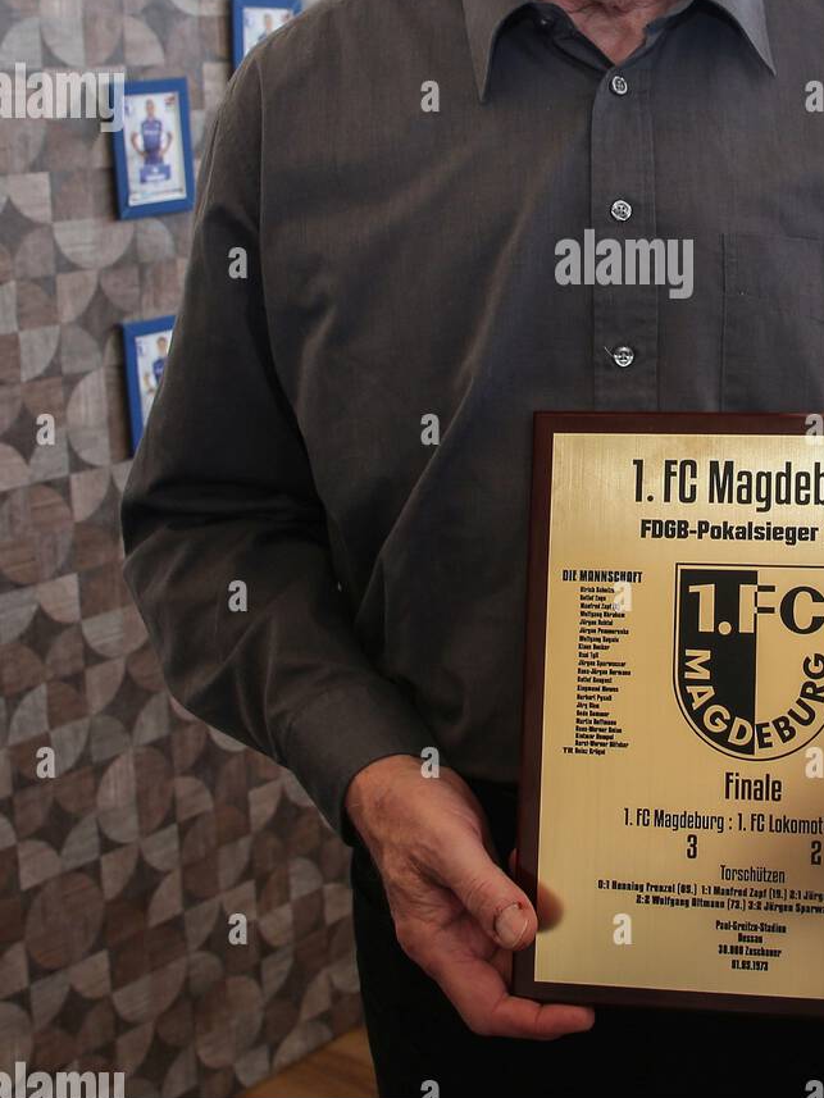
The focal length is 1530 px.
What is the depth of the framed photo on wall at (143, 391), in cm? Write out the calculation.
Edges: (156, 318), (129, 454)
True size ~ 24.8 cm
Apparent size = sqrt((156 - 129)**2 + (454 - 318)**2) = 139 px
Distance from the camera = focal length * true size / apparent size = 1530 * 24.8 / 139 = 273.0 cm
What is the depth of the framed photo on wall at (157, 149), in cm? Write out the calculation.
Edges: (147, 80), (156, 218)
True size ~ 24.7 cm
Apparent size = sqrt((156 - 147)**2 + (218 - 80)**2) = 138 px
Distance from the camera = focal length * true size / apparent size = 1530 * 24.7 / 138 = 273.8 cm
